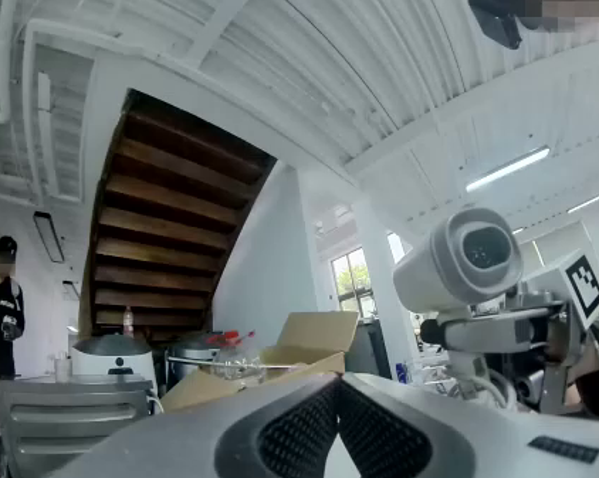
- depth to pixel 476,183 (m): 2.00
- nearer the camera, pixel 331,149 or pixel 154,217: pixel 154,217
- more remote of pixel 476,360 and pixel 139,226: pixel 139,226
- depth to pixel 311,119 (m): 1.74
